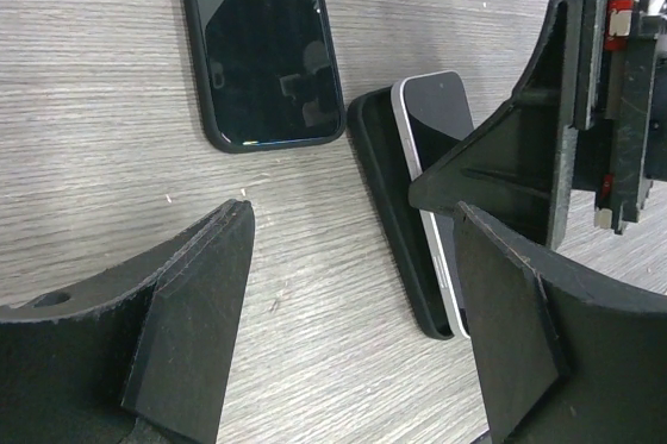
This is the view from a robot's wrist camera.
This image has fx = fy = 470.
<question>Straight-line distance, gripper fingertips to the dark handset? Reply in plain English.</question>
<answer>Measured at the fingertips, my distance to the dark handset is 0.13 m.</answer>
